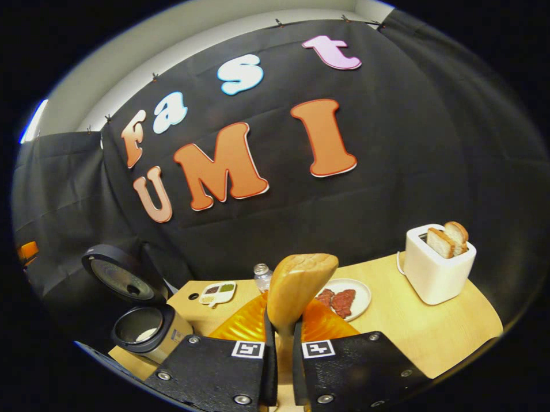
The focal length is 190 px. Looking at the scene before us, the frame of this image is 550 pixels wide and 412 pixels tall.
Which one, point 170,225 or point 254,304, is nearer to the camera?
point 254,304

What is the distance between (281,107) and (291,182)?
0.975ft

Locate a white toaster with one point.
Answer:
(437, 264)

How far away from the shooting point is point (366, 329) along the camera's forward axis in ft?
0.989

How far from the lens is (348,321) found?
352 mm

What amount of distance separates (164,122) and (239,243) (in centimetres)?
71.8

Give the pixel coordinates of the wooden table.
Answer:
(429, 332)

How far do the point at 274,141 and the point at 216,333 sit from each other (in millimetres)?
603

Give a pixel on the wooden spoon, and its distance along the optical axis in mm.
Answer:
[300,283], 83 mm

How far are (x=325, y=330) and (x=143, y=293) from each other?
1.591 ft

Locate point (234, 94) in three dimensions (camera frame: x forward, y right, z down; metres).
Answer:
(0.565, -0.154, -0.477)

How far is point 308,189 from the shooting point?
1.967 feet

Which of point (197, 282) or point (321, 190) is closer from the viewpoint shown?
point (321, 190)

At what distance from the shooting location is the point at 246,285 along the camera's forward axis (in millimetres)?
699

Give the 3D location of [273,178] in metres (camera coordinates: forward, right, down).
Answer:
(0.619, -0.004, -0.104)

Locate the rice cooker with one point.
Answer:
(148, 330)

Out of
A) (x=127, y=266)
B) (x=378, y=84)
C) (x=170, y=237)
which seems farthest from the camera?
(x=170, y=237)

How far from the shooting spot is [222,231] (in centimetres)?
73.1

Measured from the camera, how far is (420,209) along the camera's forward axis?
19.80 inches

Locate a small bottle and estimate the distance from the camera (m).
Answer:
(261, 277), 0.450 m

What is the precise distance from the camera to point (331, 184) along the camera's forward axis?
575mm

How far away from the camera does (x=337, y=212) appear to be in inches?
23.33
